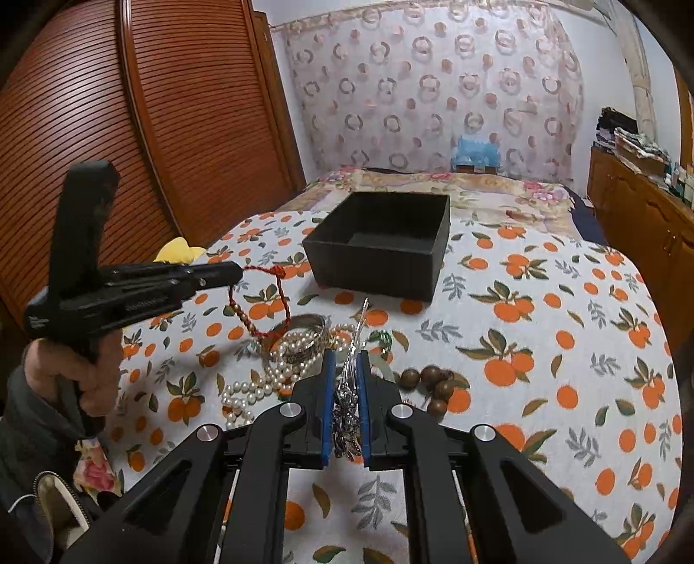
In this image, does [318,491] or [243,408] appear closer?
[318,491]

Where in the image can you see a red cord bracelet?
(260, 304)

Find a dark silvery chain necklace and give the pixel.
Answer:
[347, 412]

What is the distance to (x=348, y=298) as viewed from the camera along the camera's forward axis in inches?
10.59

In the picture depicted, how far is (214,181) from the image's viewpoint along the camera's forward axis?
92.7cm

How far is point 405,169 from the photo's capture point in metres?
1.979

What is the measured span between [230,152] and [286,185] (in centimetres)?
43.7

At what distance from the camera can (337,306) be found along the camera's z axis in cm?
26.4

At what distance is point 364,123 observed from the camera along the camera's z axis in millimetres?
1838

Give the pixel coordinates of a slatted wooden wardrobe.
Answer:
(130, 130)

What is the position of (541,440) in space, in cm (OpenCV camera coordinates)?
(13.3, 10.0, 12.4)

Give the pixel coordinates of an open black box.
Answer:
[382, 243]

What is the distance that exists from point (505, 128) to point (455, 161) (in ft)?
1.642

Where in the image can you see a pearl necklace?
(260, 386)

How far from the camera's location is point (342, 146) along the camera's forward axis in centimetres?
204.4

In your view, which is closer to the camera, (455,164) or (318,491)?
(318,491)

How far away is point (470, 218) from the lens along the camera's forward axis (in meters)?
0.907

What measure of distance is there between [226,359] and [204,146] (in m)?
0.983

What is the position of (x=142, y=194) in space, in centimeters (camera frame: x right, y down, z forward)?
(-70.1, -34.0, 67.9)

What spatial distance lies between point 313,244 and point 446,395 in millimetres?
178

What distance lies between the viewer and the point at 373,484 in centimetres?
13.6

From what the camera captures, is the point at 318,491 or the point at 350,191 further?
the point at 350,191
